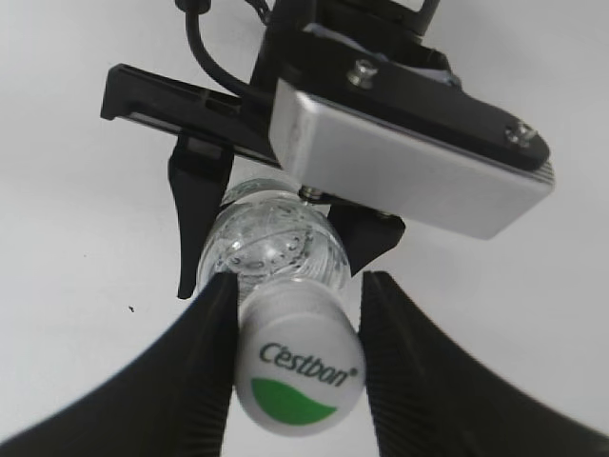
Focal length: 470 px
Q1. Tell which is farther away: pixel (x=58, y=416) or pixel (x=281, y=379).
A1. pixel (x=281, y=379)

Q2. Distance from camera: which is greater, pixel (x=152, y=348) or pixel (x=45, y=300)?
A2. pixel (x=45, y=300)

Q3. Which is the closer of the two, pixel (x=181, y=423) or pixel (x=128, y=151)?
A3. pixel (x=181, y=423)

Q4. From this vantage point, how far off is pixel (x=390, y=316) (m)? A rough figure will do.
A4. 0.09

